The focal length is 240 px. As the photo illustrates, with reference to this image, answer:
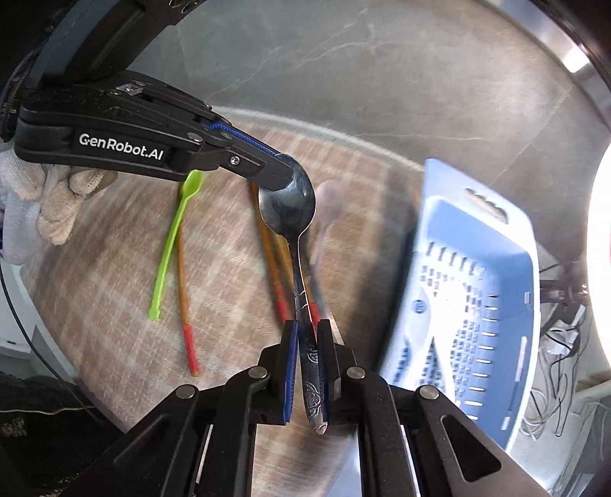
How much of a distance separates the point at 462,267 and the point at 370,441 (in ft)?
0.930

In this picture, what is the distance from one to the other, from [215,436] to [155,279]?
0.656 ft

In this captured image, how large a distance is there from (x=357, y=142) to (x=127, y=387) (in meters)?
0.455

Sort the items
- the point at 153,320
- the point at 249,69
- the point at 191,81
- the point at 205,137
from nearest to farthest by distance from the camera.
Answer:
1. the point at 205,137
2. the point at 153,320
3. the point at 249,69
4. the point at 191,81

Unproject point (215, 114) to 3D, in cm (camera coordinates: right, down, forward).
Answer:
(-5.5, -9.1, 11.4)

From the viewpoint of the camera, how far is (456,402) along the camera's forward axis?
0.635 feet

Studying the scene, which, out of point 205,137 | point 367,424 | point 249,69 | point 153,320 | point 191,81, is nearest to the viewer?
point 367,424

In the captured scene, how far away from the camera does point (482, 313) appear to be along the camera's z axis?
9.25 inches

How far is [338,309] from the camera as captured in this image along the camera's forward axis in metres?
0.203

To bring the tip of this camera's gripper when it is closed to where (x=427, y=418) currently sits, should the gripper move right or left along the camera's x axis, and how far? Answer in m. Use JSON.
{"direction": "right", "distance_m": 0.034}

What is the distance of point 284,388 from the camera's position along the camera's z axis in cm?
7.2

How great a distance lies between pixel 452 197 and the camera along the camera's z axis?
20.7 centimetres

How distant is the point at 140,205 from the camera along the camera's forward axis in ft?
0.744

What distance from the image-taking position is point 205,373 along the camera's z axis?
0.175 metres

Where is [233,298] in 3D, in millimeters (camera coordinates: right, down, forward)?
(-65, 30, 201)

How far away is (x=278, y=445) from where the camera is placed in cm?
15.6

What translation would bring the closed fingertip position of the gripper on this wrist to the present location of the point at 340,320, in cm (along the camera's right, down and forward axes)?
(2.9, 1.2, 7.0)

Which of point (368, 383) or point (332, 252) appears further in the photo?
point (332, 252)

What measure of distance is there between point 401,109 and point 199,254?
326 mm

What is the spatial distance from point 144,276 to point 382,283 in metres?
0.236

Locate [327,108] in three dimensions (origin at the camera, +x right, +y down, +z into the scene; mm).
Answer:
(32, -248, 314)

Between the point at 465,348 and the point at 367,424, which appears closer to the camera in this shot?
the point at 367,424

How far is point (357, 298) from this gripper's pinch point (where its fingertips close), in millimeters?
91

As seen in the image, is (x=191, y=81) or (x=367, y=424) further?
(x=191, y=81)

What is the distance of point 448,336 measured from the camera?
22.4 centimetres

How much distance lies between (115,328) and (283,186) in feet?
0.716

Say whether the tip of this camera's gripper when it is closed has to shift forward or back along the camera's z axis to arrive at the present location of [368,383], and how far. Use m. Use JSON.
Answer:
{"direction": "back", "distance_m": 0.059}
